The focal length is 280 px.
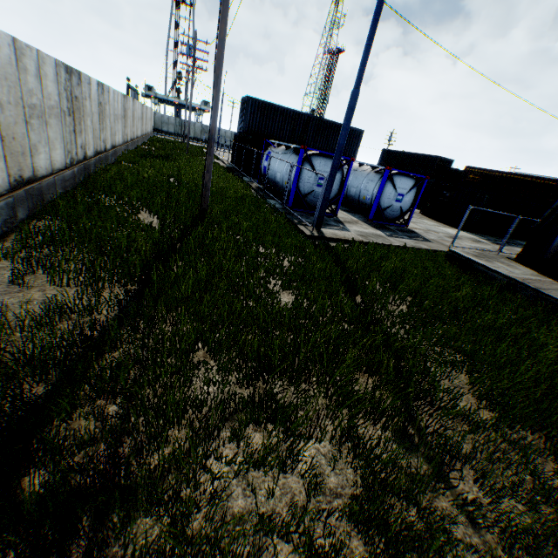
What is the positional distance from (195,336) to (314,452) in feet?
7.06

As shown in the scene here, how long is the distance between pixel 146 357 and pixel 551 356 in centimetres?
725

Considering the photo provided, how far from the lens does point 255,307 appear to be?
509 cm

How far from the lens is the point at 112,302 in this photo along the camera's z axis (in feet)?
15.6

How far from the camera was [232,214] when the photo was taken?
9742mm

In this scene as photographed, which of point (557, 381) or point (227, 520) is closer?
point (227, 520)

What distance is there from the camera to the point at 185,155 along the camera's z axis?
79.6 feet

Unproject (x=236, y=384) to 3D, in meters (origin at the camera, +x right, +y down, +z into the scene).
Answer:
(-0.56, 1.40, 3.73)

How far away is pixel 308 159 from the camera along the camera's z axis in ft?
45.0

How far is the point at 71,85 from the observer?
359 inches

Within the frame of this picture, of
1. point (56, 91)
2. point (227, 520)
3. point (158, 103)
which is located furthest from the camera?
point (158, 103)

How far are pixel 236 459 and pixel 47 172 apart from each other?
9079mm

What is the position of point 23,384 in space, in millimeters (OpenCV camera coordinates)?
(-2723, 1127, 2969)

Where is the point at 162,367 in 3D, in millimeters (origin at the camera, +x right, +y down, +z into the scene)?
(-1489, 1132, 3568)

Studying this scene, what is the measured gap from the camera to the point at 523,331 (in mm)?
6500

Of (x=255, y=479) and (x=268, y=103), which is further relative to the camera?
(x=268, y=103)

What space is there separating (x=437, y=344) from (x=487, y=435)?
6.84ft

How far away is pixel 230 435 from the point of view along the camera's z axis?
2.97 meters

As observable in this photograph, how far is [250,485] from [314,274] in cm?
526

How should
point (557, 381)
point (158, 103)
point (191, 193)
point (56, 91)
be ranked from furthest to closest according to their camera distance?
1. point (158, 103)
2. point (191, 193)
3. point (56, 91)
4. point (557, 381)

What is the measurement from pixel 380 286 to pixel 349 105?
7.00m

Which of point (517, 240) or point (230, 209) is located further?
point (517, 240)

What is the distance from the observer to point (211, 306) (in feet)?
15.8
